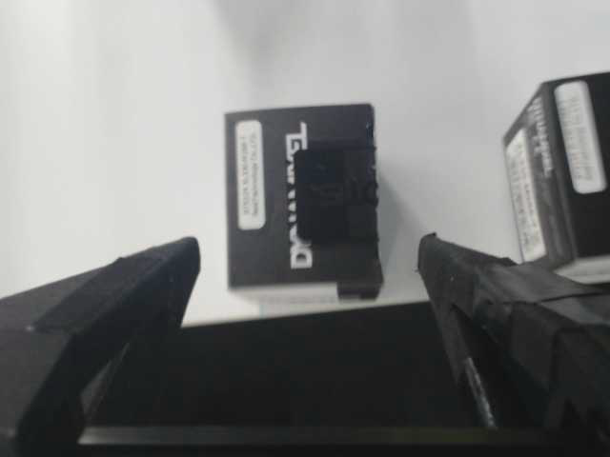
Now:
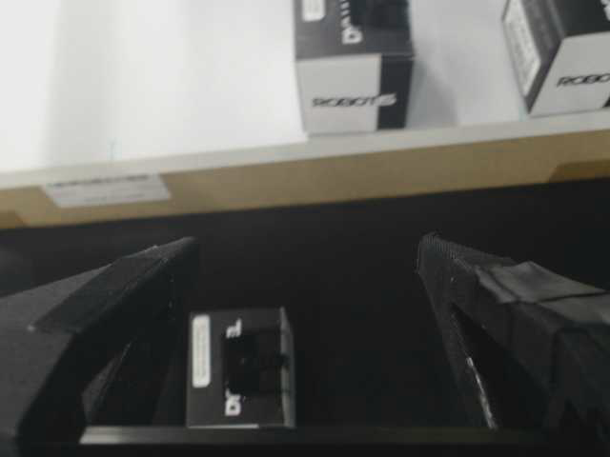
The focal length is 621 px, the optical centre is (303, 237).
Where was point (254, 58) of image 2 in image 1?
[196, 194]
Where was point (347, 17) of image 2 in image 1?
[295, 226]
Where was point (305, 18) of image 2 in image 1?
[242, 226]
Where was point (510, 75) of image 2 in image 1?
[509, 223]
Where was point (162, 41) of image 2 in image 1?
[82, 167]
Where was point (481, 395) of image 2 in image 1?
on the gripper
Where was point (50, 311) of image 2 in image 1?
on the gripper
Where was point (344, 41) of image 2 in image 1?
[292, 264]
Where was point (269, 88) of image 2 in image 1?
[214, 236]
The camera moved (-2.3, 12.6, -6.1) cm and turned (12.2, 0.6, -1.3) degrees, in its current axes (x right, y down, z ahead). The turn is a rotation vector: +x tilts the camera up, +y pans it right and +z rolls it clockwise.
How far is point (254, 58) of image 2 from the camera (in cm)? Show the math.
In image 1: (196, 194)
Lens distortion: small
With the camera's turn undone = (196, 194) rotated by (-12.2, -0.6, 1.3) degrees = (188, 324)
Disparity in y = 324 - 58 = 266 px
Pixels from centre = 324 - 237 = 87 px
Depth = (focal length × move down - pixels from centre × move ahead) / disparity = (621 × 12.6 - 87 × (-6.1)) / 266 = (7824.6 - (-530.7)) / 266 = 8355.3 / 266 = 31.4 cm
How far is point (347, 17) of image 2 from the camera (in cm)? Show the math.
In image 1: (295, 226)
Lens distortion: small
With the camera's turn undone = (295, 226) rotated by (-12.2, -0.6, 1.3) degrees = (287, 360)
Disparity in y = 360 - 17 = 343 px
Pixels from centre = 360 - 237 = 123 px
Depth = (focal length × move down - pixels from centre × move ahead) / disparity = (621 × 12.6 - 123 × (-6.1)) / 343 = (7824.6 - (-750.3)) / 343 = 8574.9 / 343 = 25.0 cm
